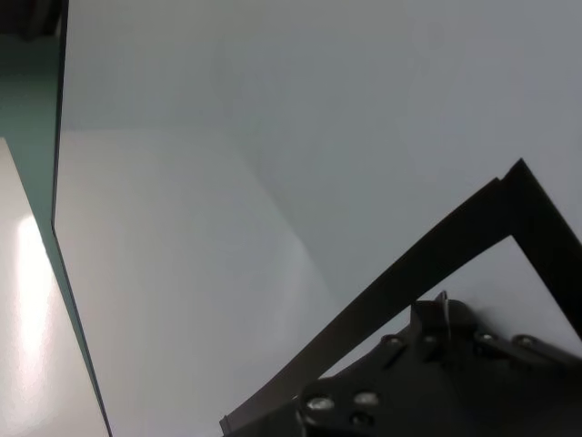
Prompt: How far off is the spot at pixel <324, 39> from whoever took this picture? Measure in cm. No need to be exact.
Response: about 22 cm

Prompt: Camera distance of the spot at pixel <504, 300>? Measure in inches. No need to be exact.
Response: about 7 in

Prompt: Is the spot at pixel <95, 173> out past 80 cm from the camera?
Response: nope

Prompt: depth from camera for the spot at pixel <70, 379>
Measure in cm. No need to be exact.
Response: about 135 cm

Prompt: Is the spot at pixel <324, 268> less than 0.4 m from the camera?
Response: yep

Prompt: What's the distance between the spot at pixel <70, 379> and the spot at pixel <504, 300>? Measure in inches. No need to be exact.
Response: about 54 in

